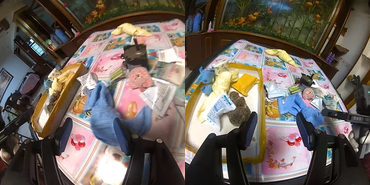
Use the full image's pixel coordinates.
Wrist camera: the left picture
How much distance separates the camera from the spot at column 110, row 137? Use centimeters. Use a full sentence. Relative to the camera, the spot at column 110, row 137 sits at a depth of 13.7 centimeters.
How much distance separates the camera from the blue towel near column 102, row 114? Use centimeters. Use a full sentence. Relative to the camera, the blue towel near column 102, row 114 sits at a depth of 15.7 centimeters.
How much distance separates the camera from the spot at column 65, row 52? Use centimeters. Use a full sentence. Relative to the camera, the spot at column 65, row 52 sits at a depth of 165.9 centimeters.
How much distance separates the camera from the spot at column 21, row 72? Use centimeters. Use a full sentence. Relative to the camera, the spot at column 21, row 72 sits at a depth of 351.6 centimeters.
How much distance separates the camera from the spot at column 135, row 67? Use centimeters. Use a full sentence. Relative to the camera, the spot at column 135, row 67 sits at a depth of 17.2 centimeters.
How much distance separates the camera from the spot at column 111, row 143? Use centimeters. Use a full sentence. Relative to the camera, the spot at column 111, row 143 sits at a depth of 13.3 centimeters.
